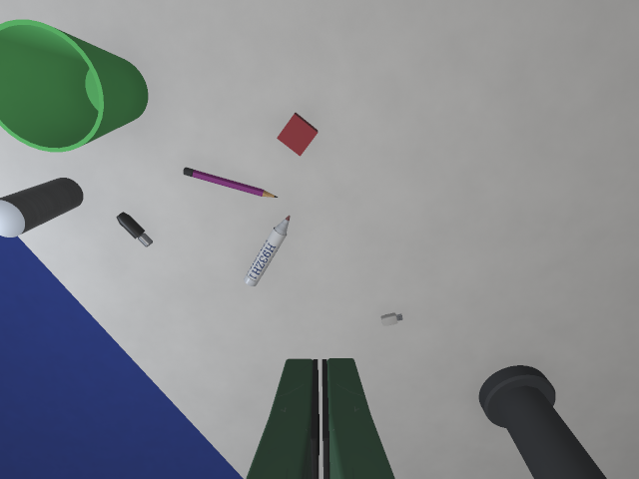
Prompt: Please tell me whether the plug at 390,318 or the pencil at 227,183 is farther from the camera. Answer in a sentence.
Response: The plug, it's more distant.

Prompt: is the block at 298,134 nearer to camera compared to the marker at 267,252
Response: yes

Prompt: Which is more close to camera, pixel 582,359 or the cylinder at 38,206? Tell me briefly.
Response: Should be the cylinder at 38,206.

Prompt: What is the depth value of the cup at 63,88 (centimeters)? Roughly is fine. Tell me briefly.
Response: Close to 31 centimeters.

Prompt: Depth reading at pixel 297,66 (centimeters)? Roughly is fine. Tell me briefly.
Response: Close to 34 centimeters.

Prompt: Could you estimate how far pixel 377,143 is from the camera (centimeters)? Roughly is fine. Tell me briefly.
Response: Estimated at 36 centimeters.

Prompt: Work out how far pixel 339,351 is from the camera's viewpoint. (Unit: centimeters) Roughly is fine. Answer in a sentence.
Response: It's 46 centimeters away.

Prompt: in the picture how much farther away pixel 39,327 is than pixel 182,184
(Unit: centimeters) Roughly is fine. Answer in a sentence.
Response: Pixel 39,327 is 104 centimeters farther back.

